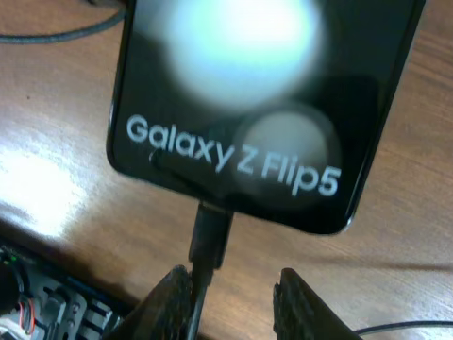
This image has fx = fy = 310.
Need the left-right offset of the phone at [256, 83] wrt the fingertips.
=> About 0.2 inches to the right.
In the gripper frame, how far must I translate up or down so I'm aligned with the phone?
=> A correction of 2.3 inches up.
